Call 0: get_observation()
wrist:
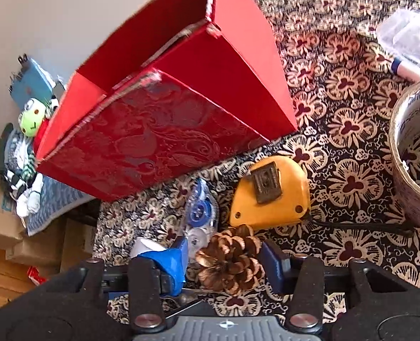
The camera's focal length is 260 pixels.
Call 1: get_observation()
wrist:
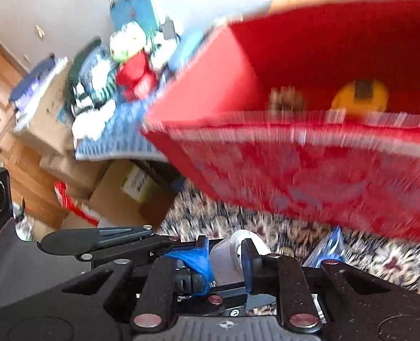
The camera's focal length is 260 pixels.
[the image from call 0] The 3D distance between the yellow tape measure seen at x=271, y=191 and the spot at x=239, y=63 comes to 9.5cm.
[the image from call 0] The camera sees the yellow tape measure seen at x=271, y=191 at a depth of 19.3cm.
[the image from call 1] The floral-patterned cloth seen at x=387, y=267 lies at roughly 16.7cm from the camera.
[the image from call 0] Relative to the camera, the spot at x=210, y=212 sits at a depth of 23.4cm.
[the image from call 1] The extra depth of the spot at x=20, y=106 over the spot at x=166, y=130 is 69.8cm.
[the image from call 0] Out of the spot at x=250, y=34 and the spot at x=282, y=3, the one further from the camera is the spot at x=282, y=3.
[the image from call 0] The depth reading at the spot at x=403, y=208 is 14.3cm.
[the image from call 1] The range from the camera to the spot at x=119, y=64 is 83.4cm.
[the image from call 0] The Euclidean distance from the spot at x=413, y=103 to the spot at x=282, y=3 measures 28.1cm.
